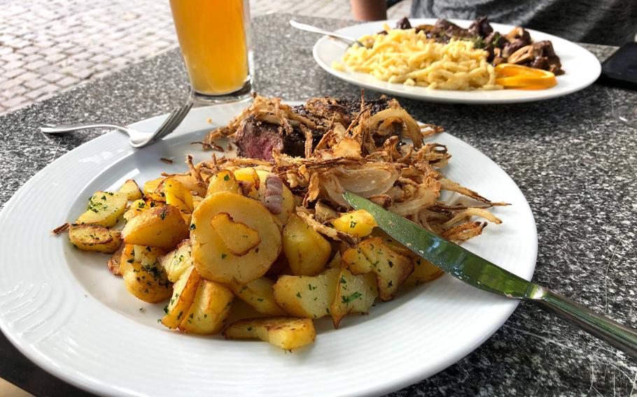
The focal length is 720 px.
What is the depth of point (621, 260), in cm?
46.8
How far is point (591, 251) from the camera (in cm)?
47.6
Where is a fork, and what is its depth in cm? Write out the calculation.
Position in the image: (131, 132)
Edge pixels: (41, 131), (183, 119)
Apparent size = √((183 − 41)² + (131 − 119)²) = 143 px
Real size ≈ 11.4 cm
Distance from the camera = focal length × real size ÷ apparent size = 720 × 11.4 ÷ 143 = 57.4 cm
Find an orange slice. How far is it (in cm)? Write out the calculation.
Position in the image: (523, 77)
Edge pixels: (495, 73), (556, 81)
Apparent size = √((556 − 495)² + (81 − 73)²) = 62 px
Real size ≈ 5.8 cm
Distance from the camera = focal length × real size ÷ apparent size = 720 × 5.8 ÷ 62 = 67.4 cm
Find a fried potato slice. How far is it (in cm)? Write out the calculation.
Position in the image: (274, 331)
Edge pixels: (225, 328), (316, 333)
Apparent size = √((316 − 225)² + (333 − 328)²) = 91 px
Real size ≈ 4.9 cm
Distance from the camera = focal length × real size ÷ apparent size = 720 × 4.9 ÷ 91 = 38.8 cm
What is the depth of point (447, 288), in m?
0.41
